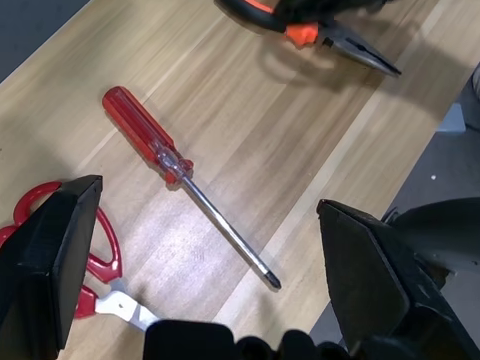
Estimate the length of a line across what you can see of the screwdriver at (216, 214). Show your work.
Real size ≈ 18.3 cm
Opposite edges: (108, 92), (280, 286)
Size in the image = √((280 - 108)² + (286 - 92)²) = 259 px
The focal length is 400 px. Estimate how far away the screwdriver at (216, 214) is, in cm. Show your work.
Distance from the camera = focal length × real size / size in the image = 400 × 18.3 / 259 = 28.3 cm
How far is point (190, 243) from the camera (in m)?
0.269
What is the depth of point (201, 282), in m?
0.260
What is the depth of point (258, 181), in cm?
27.7
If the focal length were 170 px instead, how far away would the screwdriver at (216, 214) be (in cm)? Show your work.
Distance from the camera = focal length × real size / size in the image = 170 × 18.3 / 259 = 12.0 cm
